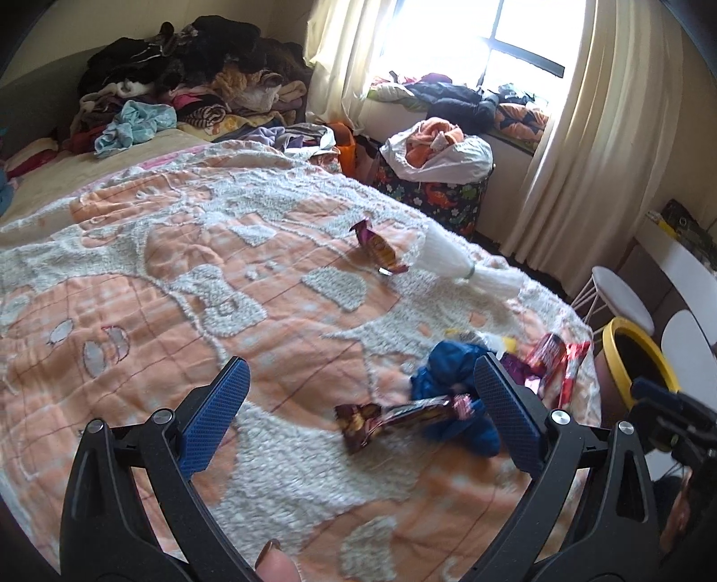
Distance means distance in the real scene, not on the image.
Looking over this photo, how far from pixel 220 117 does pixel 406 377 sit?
1.514 meters

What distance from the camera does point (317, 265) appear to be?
0.266m

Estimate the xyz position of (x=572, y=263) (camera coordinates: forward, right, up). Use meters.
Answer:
(1.125, 1.129, 0.114)

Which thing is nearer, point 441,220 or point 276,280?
point 276,280

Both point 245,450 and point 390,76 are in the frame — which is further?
point 390,76

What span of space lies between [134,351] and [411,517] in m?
0.214

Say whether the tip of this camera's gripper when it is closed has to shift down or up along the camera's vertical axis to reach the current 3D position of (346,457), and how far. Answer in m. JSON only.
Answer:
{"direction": "down", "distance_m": 0.066}

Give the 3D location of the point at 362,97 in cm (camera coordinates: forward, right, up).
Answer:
(136.7, 2.8, 111.6)

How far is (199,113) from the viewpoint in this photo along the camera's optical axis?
1.016 meters

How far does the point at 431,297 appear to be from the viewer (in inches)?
10.76

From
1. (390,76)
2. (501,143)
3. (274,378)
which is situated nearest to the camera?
(274,378)

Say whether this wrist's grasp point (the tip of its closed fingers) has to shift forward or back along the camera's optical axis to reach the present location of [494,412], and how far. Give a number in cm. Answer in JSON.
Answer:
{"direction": "back", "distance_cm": 4.6}

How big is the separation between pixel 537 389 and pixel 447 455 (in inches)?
3.28

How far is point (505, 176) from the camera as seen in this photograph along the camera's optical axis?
3.955 ft

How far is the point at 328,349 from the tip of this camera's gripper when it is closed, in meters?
0.067

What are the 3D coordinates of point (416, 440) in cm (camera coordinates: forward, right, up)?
(15.1, 3.7, -9.7)

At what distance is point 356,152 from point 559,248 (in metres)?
1.303

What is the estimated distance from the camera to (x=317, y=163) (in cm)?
120.0

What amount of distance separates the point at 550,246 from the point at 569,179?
36.1 cm

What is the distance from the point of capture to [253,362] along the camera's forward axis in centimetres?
17.2

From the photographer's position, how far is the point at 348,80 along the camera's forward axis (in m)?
1.251

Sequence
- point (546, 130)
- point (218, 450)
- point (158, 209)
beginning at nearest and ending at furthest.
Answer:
point (218, 450), point (158, 209), point (546, 130)

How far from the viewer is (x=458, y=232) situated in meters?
1.163

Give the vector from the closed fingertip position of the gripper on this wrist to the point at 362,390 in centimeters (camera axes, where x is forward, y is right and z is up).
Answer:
(4.5, 0.3, -3.6)

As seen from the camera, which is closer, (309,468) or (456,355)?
(309,468)

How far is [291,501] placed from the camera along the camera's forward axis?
111 millimetres

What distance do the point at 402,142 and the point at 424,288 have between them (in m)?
1.007
